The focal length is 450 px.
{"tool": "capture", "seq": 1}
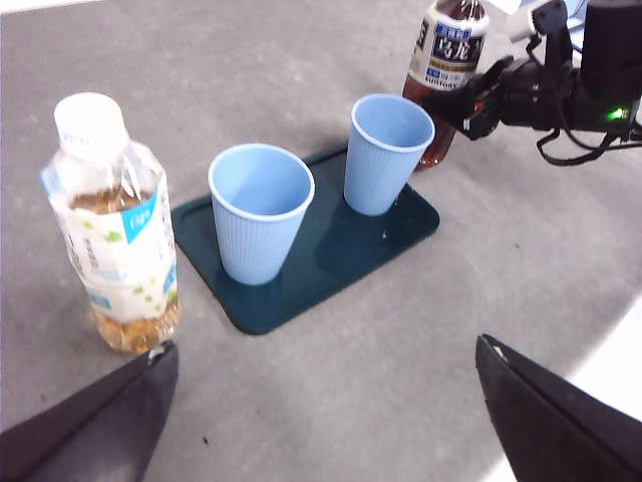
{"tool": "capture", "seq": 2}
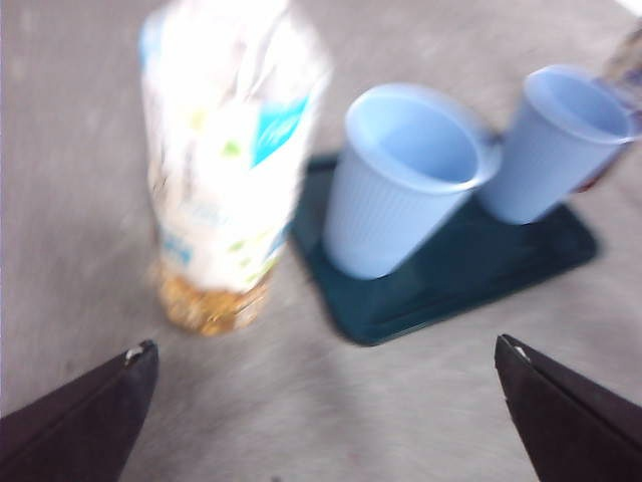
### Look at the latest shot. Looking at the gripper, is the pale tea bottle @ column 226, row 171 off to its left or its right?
left

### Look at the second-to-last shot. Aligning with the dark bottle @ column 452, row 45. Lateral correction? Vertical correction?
5 in right and 4 in up

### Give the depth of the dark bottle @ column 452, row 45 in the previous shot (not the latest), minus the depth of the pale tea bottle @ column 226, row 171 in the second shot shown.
11 in

